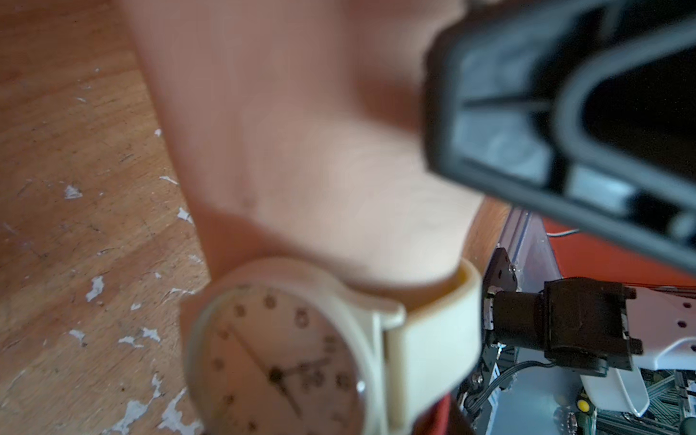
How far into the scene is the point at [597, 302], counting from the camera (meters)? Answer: 0.364
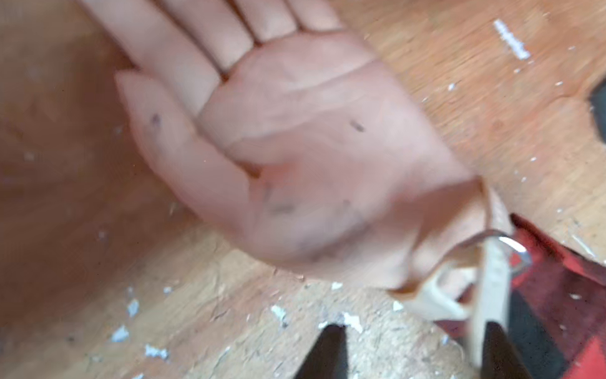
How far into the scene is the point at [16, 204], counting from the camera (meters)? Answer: 0.168
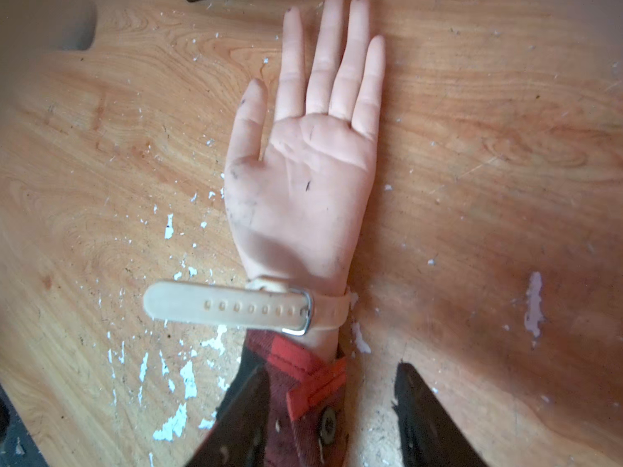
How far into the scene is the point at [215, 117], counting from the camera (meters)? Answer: 0.235
